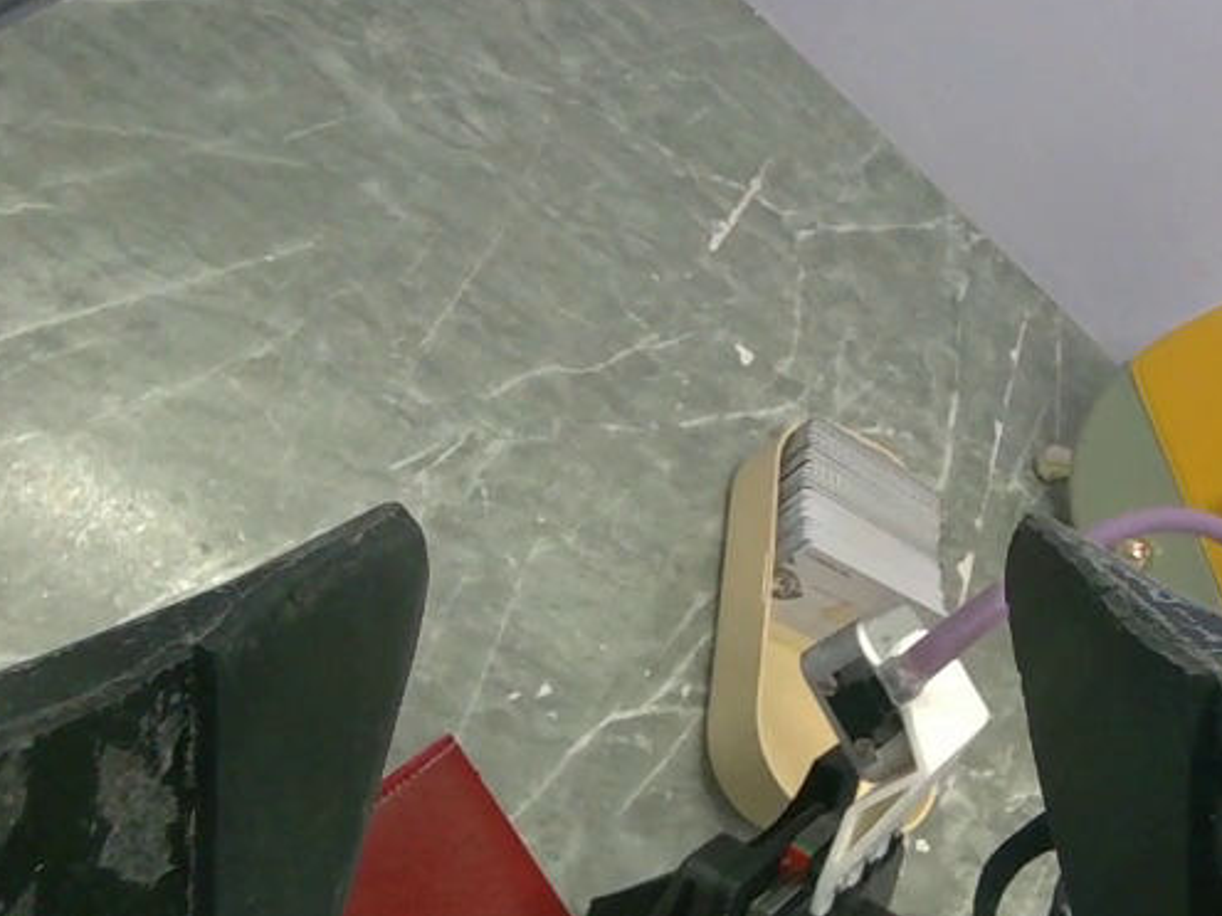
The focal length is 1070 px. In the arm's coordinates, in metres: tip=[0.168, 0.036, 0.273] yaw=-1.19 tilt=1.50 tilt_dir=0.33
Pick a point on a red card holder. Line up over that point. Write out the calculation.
Red card holder: pixel (448, 887)
Spot straight below the gripper: (194, 840)
Offset right in the picture ≈ 0.077 m
Offset up in the picture ≈ -0.006 m
Picture right, in the arm's axes = (cos(yaw), sin(yaw)) = (cos(-1.19), sin(-1.19)) = (0.372, -0.928)
Picture up, in the arm's axes = (-sin(yaw), cos(yaw)) = (0.928, 0.372)
Move = offset right * picture right + offset up * picture up = 0.077 * (0.372, -0.928) + (-0.006) * (0.928, 0.372) = (0.023, -0.074) m
Target = tip + move = (0.168, 0.036) + (0.023, -0.074) = (0.191, -0.038) m
Distance to move = sqrt(0.023^2 + (-0.074)^2) = 0.077 m
Already lined up (within 0.02 m)? 0.077 >= 0.02, so no
